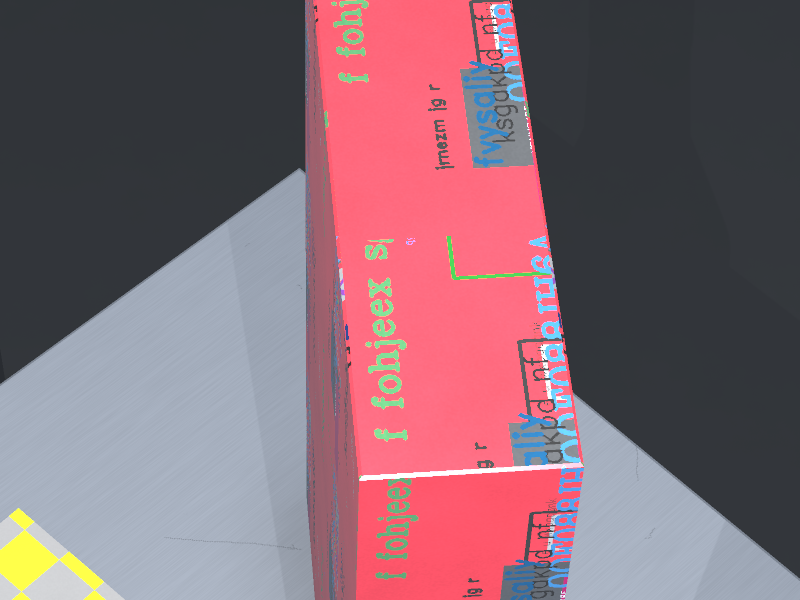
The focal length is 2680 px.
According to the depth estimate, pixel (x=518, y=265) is 26 inches from the camera.
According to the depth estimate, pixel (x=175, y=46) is 89 inches from the camera.
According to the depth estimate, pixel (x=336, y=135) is 27 inches from the camera.
